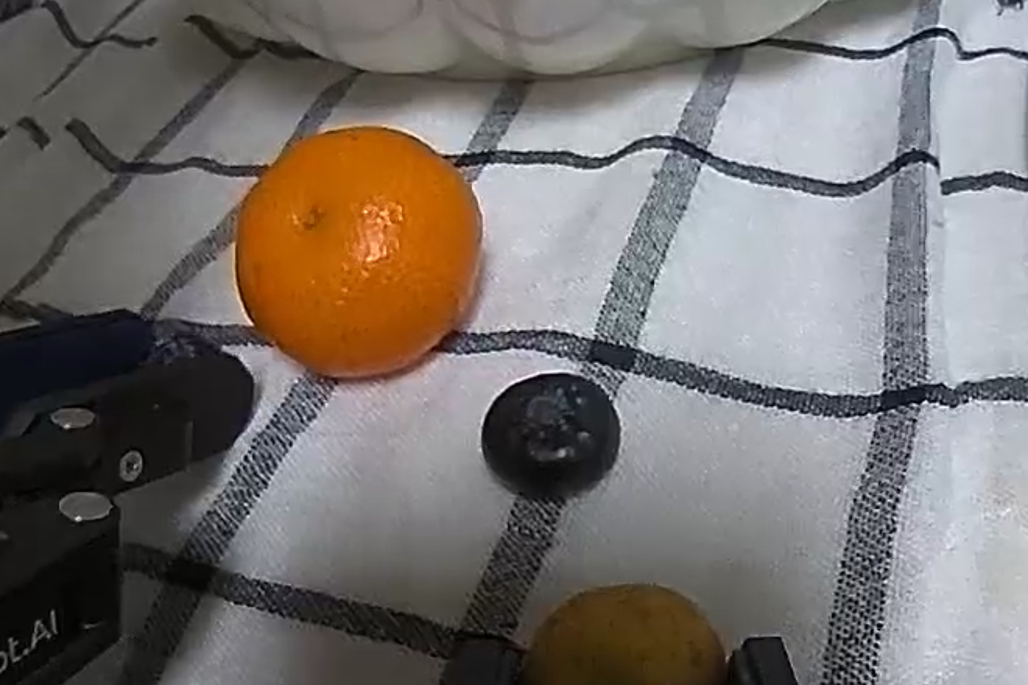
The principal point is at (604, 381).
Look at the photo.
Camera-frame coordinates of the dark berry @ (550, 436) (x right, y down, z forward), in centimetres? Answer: [-1.1, 0.5, 15.1]
